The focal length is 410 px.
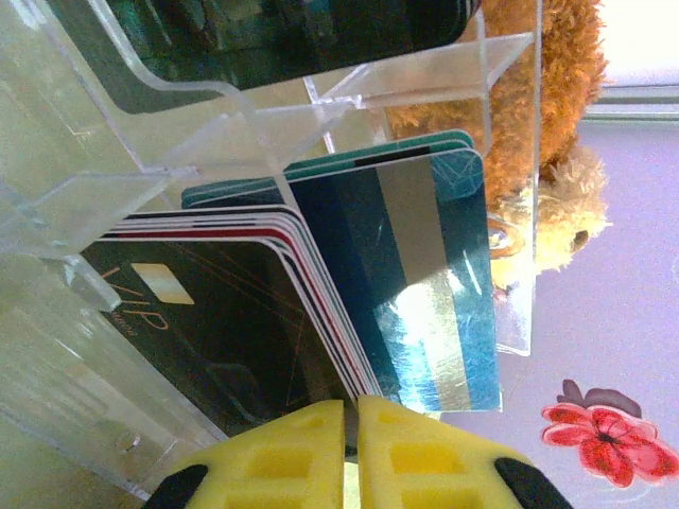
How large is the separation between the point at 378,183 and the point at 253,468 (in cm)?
5.2

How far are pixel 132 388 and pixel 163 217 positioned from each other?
86 millimetres

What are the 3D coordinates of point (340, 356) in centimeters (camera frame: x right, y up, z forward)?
(0.0, -2.0, 8.1)

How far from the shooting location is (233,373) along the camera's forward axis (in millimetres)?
91

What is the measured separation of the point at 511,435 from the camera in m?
0.46

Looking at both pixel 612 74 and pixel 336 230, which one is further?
pixel 612 74

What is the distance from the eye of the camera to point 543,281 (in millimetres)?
484

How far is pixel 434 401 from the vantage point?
0.390 ft

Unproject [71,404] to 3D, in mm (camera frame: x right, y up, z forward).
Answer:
(-77, -43, 117)

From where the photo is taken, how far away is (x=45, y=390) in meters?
0.11

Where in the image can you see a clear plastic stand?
(424,64)

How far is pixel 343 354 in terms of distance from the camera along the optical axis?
0.08 metres

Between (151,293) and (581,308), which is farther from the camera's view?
(581,308)

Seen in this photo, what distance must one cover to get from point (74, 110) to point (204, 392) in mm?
77

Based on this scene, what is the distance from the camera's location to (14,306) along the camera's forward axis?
0.10 meters

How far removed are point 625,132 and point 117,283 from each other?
56.8 centimetres

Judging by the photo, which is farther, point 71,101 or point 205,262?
point 71,101

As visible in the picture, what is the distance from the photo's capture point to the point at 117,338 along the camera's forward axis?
0.12m

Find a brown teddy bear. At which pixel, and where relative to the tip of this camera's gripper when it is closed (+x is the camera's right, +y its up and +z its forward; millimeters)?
(552, 159), offset (93, 80, 92)
